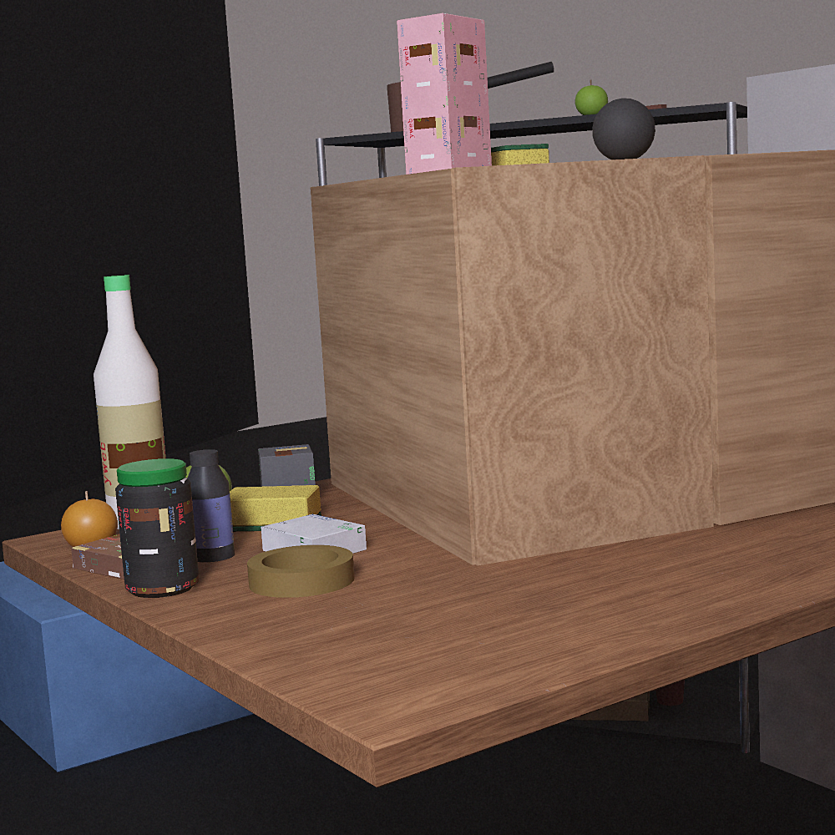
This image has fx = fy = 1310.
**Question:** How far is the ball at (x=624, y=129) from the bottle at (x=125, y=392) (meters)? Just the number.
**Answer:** 0.65

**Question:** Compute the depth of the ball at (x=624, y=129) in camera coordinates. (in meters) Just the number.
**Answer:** 1.37

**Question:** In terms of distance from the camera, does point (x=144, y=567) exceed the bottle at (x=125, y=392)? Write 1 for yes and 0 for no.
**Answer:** 0

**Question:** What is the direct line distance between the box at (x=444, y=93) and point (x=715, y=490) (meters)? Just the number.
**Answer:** 0.54

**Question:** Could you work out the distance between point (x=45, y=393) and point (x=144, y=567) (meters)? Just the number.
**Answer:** 4.15

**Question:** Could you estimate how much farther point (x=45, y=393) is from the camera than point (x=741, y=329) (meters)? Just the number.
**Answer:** 3.83

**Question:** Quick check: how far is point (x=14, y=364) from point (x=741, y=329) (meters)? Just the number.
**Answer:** 4.13

